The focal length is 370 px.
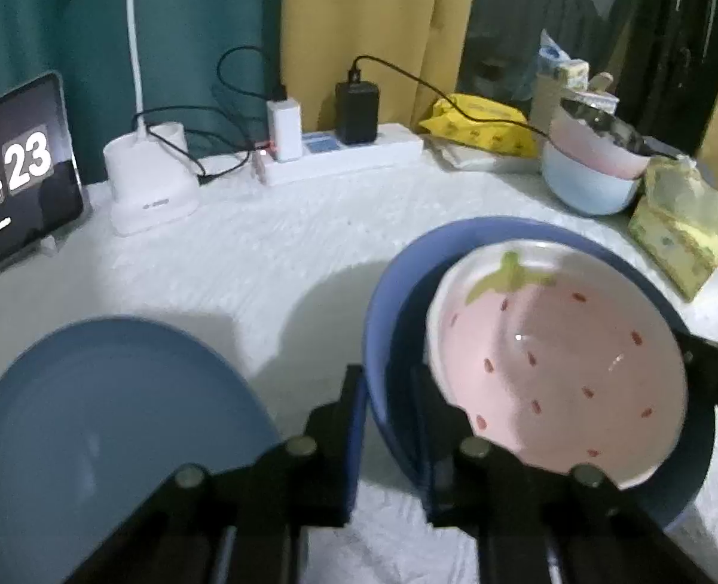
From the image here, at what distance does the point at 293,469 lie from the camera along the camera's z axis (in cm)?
7.2

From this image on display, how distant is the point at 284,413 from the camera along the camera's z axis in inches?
7.54

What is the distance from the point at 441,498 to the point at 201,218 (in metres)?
0.324

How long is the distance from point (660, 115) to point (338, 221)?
1.045 metres

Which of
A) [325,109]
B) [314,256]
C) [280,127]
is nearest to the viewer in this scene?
[314,256]

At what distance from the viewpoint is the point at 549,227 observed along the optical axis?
0.178m

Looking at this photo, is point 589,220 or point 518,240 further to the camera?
point 589,220

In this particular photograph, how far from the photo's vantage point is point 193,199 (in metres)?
0.335

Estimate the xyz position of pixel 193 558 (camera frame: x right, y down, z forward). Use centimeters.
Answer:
(-3.1, 4.8, 4.9)

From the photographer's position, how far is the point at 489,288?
166mm

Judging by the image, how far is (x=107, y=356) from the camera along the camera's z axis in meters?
0.172

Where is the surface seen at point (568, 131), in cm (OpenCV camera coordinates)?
(19.9, -15.5, 28.7)

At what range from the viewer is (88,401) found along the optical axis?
0.162 metres

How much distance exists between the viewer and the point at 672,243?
25.9 cm

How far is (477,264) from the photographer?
155 millimetres

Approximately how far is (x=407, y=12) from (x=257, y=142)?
0.238 metres

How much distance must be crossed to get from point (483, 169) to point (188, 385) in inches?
14.87

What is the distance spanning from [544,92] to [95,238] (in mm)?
575

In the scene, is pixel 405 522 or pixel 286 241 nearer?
pixel 405 522

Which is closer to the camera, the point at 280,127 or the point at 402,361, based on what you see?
the point at 402,361

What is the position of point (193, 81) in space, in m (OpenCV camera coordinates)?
(-0.187, -0.229, 0.327)

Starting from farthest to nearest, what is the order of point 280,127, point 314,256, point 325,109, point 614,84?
point 614,84
point 325,109
point 280,127
point 314,256

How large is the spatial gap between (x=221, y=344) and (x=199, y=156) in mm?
282
